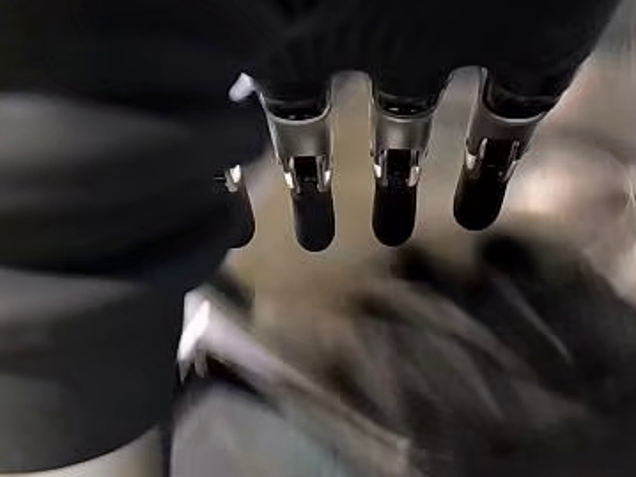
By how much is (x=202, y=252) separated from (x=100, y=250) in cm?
1.2

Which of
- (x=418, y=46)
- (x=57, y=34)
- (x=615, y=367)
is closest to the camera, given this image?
(x=57, y=34)

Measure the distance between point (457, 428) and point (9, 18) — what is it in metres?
0.16

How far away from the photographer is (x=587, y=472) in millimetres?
143

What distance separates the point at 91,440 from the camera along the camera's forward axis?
0.218ft

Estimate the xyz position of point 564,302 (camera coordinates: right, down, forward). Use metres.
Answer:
(0.078, 0.020, 0.171)

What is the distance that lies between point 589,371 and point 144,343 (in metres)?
0.14

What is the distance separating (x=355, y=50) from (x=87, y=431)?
2.35 inches

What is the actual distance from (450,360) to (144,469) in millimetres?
135

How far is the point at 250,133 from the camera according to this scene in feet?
0.22

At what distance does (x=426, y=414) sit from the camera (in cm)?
18.3

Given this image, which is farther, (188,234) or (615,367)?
(615,367)

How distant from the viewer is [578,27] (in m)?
0.08

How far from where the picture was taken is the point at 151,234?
6.1cm

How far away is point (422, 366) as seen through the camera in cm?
19.4

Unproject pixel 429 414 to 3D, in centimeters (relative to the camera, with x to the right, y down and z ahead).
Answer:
(3.8, 6.0, 18.2)

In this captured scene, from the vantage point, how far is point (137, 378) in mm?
67

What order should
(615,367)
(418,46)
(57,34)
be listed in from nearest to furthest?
(57,34) < (418,46) < (615,367)

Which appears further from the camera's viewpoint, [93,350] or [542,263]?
[542,263]

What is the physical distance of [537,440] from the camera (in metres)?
0.16

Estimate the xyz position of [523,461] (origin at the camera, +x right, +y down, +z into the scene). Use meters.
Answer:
(0.061, 0.066, 0.155)

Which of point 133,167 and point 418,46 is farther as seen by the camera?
point 418,46
